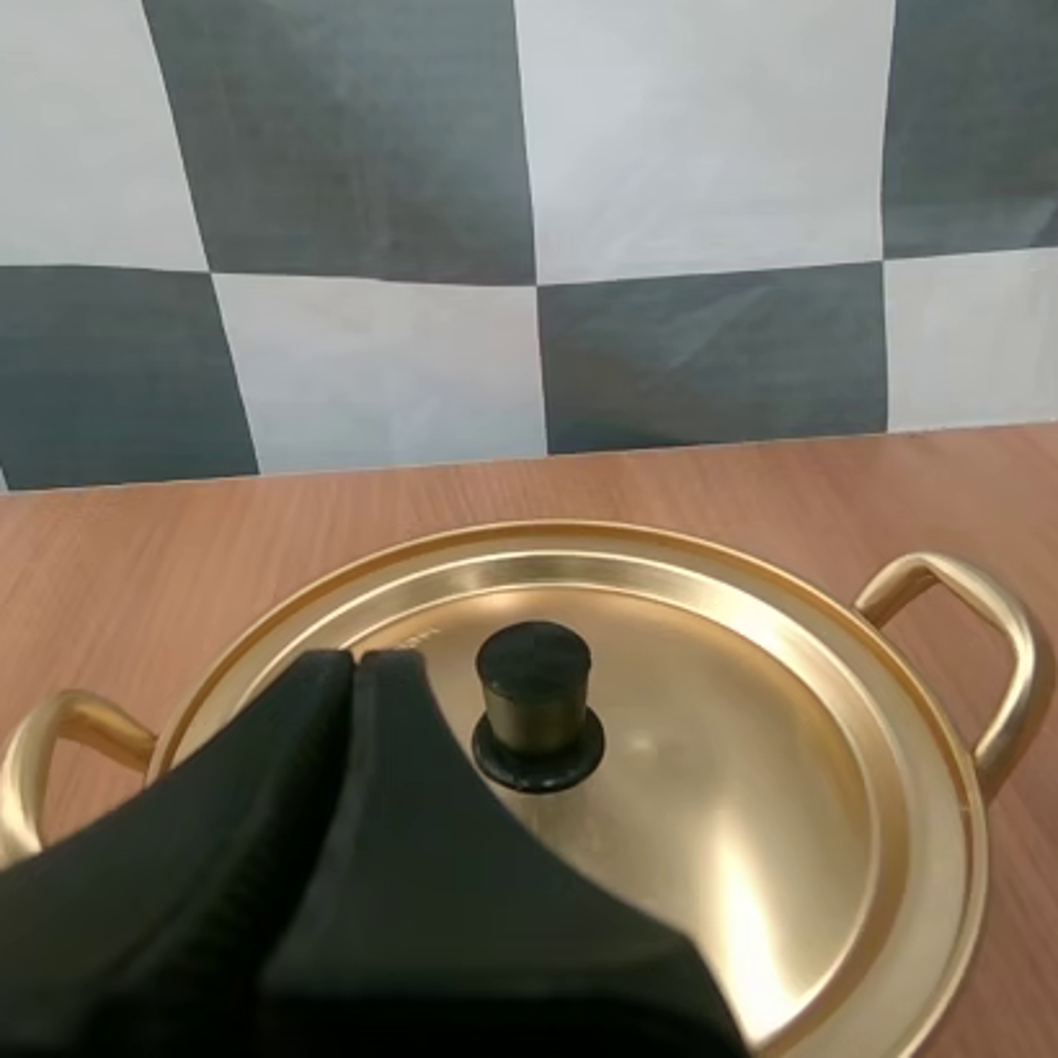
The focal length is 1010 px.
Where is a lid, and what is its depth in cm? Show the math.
Location: (775, 798)
Edges: (300, 594), (982, 909)
Span in the image = √((982 − 300)² + (909 − 594)²) = 751 px
Real span ≈ 16.5 cm
Distance from the camera = focal length × real span ÷ span in the image = 1010 × 16.5 ÷ 751 = 22.2 cm
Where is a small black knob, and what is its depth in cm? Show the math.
Location: (540, 741)
Edges: (538, 623), (538, 790)
Span in the image = 790 − 623 = 167 px
Real span ≈ 3.3 cm
Distance from the camera = focal length × real span ÷ span in the image = 1010 × 3.3 ÷ 167 = 20.0 cm
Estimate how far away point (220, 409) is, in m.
0.513
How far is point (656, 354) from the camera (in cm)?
45.6
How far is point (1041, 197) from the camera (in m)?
0.438
